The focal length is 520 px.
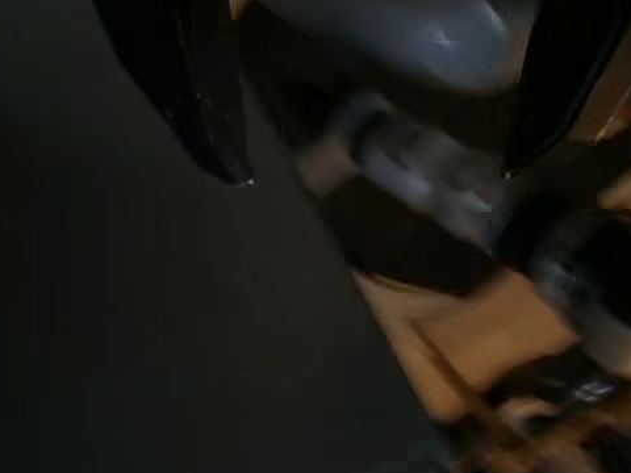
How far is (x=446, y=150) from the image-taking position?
427 millimetres

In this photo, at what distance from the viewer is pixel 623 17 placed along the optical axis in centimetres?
6.9

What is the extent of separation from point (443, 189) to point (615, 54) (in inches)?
13.77

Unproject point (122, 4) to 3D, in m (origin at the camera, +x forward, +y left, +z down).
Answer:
(0.068, 0.025, -0.030)

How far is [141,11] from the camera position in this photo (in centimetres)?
6.7

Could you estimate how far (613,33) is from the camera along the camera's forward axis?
71 millimetres

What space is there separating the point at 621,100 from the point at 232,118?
0.062 m

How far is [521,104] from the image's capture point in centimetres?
9.6

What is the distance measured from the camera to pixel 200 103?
81mm

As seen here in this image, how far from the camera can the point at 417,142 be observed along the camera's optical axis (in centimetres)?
44.4

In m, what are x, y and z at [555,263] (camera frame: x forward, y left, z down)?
(0.346, -0.162, 0.018)

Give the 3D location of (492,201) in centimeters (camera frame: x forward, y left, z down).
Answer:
(38.4, -13.2, -2.6)

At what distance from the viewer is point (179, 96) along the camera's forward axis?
0.260ft

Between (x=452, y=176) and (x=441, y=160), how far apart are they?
19mm

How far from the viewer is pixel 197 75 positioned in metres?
0.077

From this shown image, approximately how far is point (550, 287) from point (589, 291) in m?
0.031
